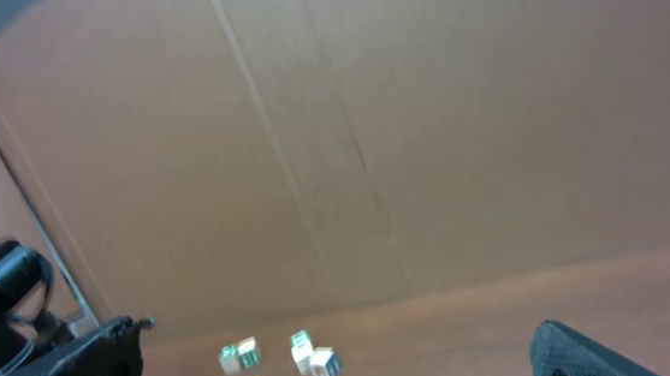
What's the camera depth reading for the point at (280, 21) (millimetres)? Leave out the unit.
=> 623
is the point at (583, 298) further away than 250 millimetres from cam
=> Yes
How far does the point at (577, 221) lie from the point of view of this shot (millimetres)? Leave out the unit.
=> 580
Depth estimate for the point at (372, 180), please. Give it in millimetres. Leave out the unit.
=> 657
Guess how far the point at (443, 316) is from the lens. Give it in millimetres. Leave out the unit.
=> 596
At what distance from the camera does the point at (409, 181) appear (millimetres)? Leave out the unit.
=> 639
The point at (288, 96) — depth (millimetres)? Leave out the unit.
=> 658
